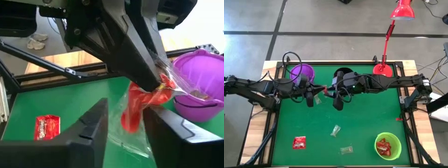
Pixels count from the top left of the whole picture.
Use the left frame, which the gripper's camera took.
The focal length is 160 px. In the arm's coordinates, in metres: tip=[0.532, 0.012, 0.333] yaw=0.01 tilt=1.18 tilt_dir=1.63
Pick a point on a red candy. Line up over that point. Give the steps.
Red candy: at (143, 103)
Where the gripper would land: (129, 107)
Gap right in the picture ≈ 0.008 m
Gap up in the picture ≈ -0.002 m
Picture right, in the arm's axes = (cos(yaw), sin(yaw)) = (cos(0.01), sin(0.01)) = (1.000, 0.010)
Picture up, in the arm's axes = (-sin(yaw), cos(yaw)) = (-0.010, 1.000)
Move = gap right × picture right + gap up × picture up = 0.008 × (1.000, 0.010) + (-0.002) × (-0.010, 1.000) = (0.008, -0.002) m
Target = tip + move = (0.532, 0.012) + (0.008, -0.002) = (0.540, 0.010) m
Distance to move = √(0.008² + (-0.002)²) = 0.008 m
Lined up already (within 0.02 m)? 0.008 < 0.02, so yes
